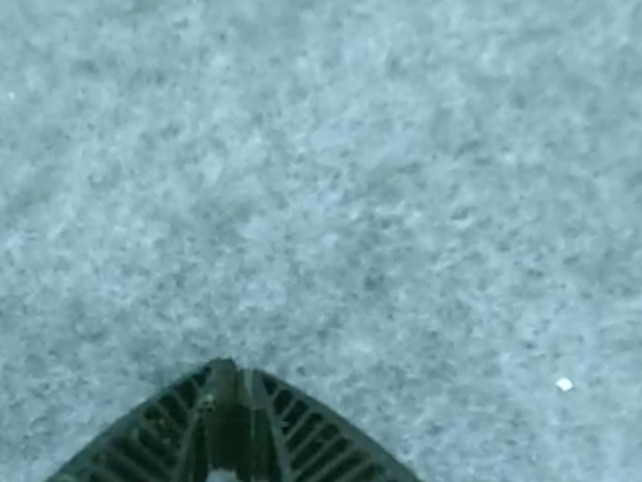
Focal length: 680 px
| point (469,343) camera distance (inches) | 5 |
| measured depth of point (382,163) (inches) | 5 |
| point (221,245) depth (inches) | 5 |
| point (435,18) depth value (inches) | 5 |
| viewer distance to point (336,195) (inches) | 5 |
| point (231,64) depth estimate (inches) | 5 |
